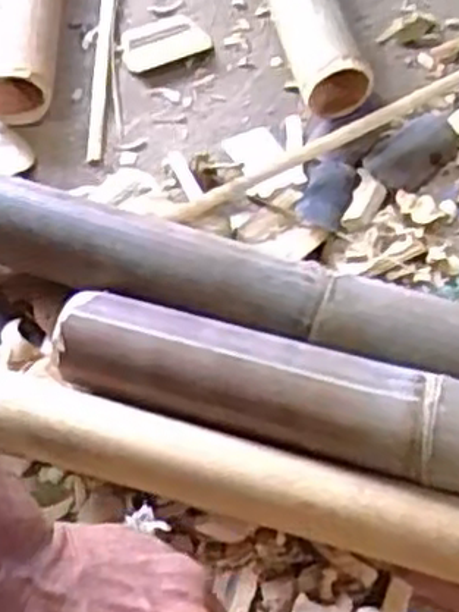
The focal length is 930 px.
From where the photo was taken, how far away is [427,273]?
59.2 centimetres

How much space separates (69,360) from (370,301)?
0.551 feet

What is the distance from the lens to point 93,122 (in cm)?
67.3

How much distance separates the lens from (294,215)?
0.612 m

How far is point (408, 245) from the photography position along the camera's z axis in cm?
59.9

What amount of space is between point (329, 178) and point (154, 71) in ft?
0.556

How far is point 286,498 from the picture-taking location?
0.484 meters

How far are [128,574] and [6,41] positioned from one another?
424 mm

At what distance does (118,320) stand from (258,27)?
0.313 m

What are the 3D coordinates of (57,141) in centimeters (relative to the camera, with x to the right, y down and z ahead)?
(-12.8, -12.2, 68.5)

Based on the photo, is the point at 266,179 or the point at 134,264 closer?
the point at 134,264

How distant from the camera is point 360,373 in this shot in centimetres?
48.4

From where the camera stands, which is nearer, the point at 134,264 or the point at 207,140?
the point at 134,264

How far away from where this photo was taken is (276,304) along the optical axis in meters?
0.521

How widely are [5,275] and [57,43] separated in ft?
0.718

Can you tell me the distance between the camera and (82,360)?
0.515m

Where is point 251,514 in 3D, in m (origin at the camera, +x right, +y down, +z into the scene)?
(0.011, 0.105, 0.494)

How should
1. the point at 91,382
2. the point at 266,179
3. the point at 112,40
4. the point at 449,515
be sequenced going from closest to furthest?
the point at 449,515, the point at 91,382, the point at 266,179, the point at 112,40

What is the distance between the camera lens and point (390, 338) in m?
0.511

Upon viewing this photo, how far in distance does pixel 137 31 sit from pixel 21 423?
34.8 cm

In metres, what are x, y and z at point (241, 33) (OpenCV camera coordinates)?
(0.009, -0.213, 0.713)

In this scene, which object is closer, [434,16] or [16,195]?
[16,195]

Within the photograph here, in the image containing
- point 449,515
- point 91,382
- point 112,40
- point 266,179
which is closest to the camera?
point 449,515
